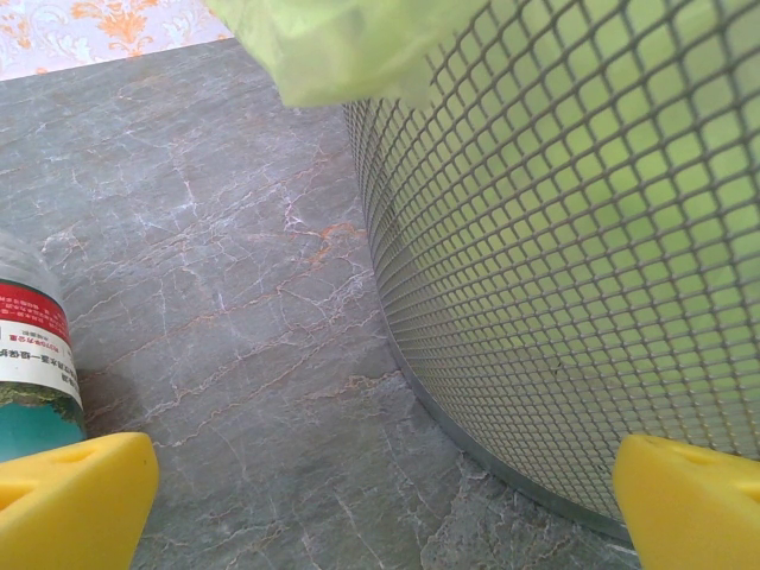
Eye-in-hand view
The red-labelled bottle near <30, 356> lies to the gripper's left.
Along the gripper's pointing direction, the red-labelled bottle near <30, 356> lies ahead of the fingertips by 46 mm.
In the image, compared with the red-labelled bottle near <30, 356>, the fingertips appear lower.
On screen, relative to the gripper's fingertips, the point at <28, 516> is lower.
